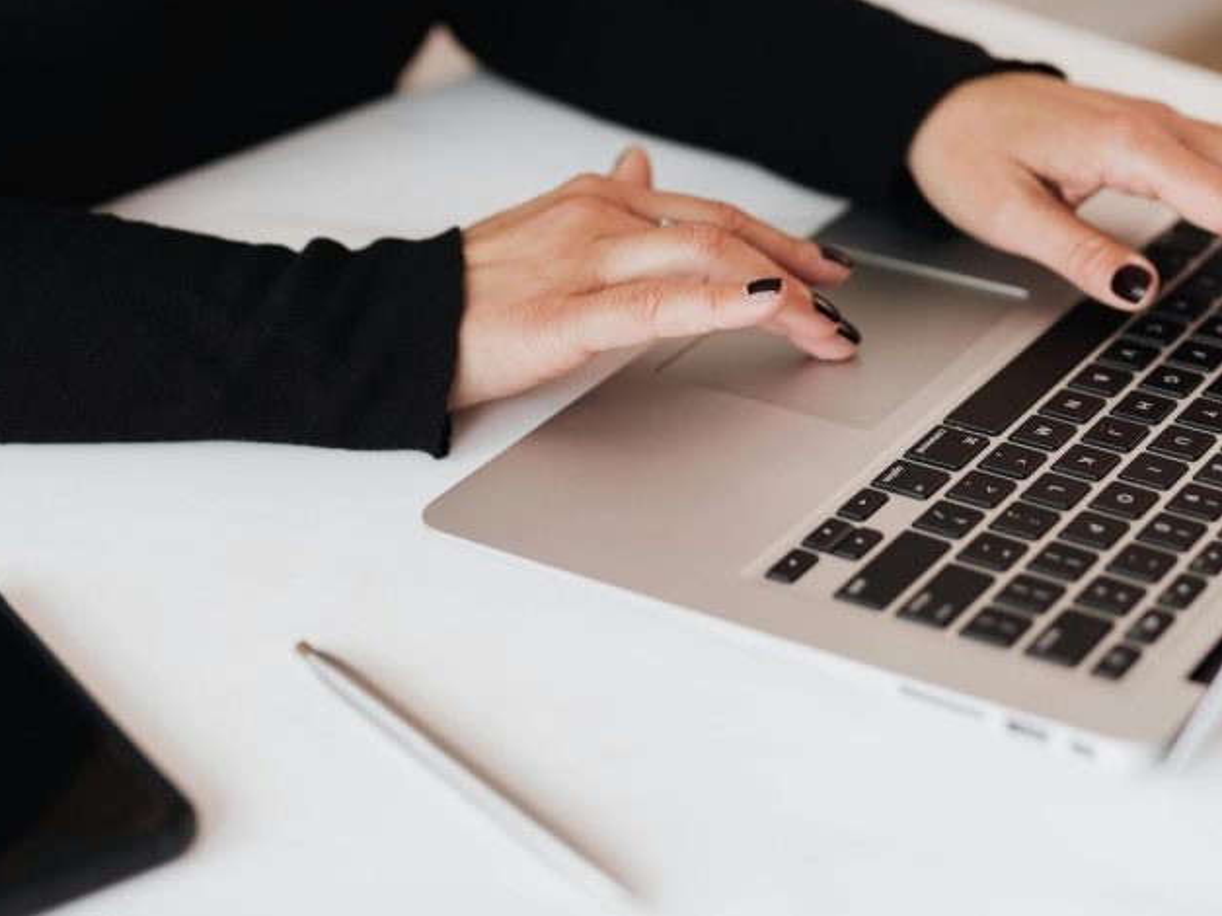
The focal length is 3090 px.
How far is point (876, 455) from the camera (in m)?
0.879
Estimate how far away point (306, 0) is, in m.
1.150
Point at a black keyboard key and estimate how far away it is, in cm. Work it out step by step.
Pixel: (1037, 369)
Endpoints: (963, 427), (1111, 308)
Size in pixels = √((1111 − 963)² + (427 − 308)²) = 190 px
Physical size ≈ 5.7 cm
Distance = focal length × physical size / size in pixels = 3090 × 5.7 / 190 = 92.7 cm
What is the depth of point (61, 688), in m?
0.799
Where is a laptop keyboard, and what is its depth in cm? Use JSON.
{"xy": [1125, 457], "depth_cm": 86.9}
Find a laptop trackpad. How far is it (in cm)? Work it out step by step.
Pixel: (885, 351)
Endpoints: (659, 371), (1022, 299)
Size in pixels = √((1022 − 659)² + (371 − 299)²) = 370 px
Physical size ≈ 11.4 cm
Distance = focal length × physical size / size in pixels = 3090 × 11.4 / 370 = 95.2 cm
